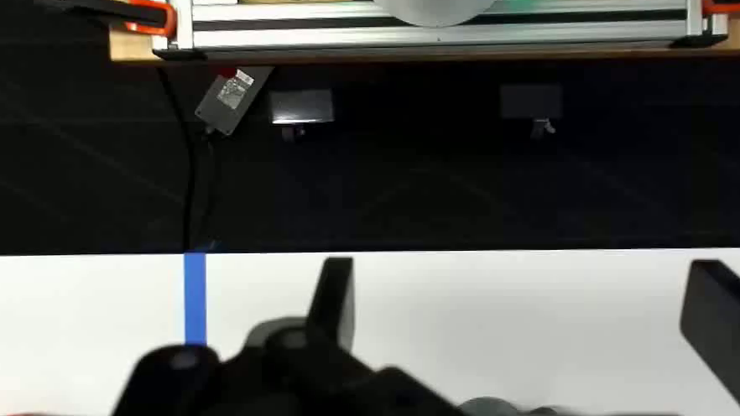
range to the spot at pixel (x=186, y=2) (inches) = 21.2
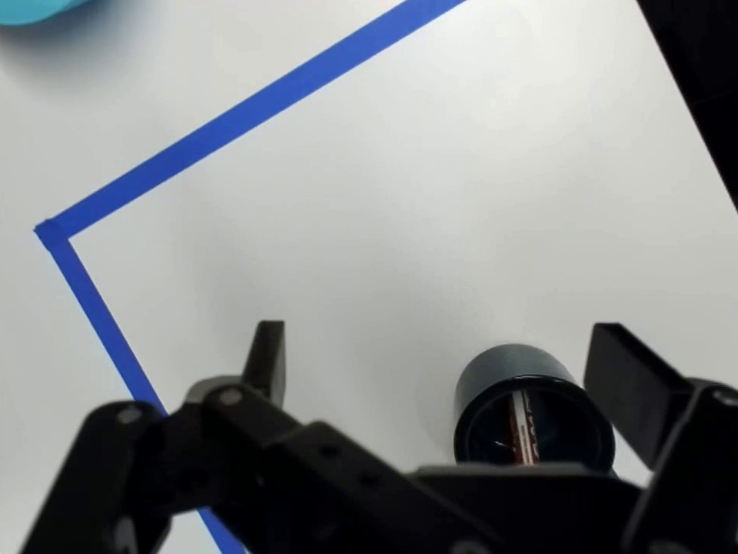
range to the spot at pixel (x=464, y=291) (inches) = 18.2
